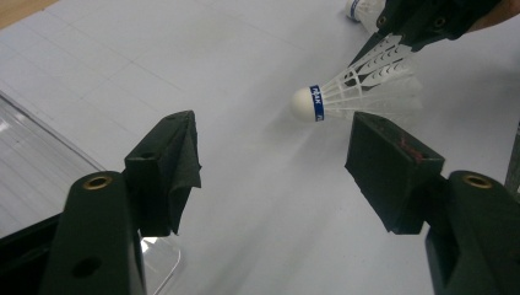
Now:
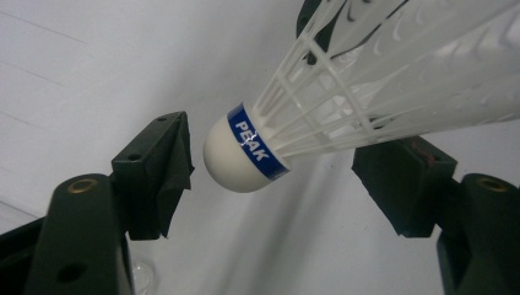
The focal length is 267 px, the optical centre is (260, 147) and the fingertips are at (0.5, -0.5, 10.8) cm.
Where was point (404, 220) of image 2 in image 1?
[380, 207]
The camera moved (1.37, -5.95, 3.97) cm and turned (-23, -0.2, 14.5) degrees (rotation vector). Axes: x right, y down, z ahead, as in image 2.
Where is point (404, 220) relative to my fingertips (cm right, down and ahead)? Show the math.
Same point in image 1: (380, 207)
Lens distortion: small
Without the rotation = (380, 207) rotated by (23, 0.2, -14.5) degrees = (380, 67)
Shift in y = 67 - 220 = -153 px
Pixels from centre = 67 - 147 = -80 px
Depth = (focal length * move down - pixels from centre * move ahead) / shift = (267 * (-5.95) - (-80) * 3.97) / (-153) = (-1588.65 - (-317.6)) / (-153) = -1271.05 / (-153) = 8.3 cm
Right of the camera = (x - centre x) * depth / focal length = (404 - 260) * 8.3 / 267 = 4.5 cm
Down from the camera = (y - centre y) * depth / focal length = (220 - 147) * 8.3 / 267 = 2.3 cm
From the fingertips = (right, down, depth) - fingertips = (4.5, 2.3, 8.3) - (0.5, -0.5, 10.8) = (4.0, 2.8, -2.5) cm
Is that point where the fingertips would close? no
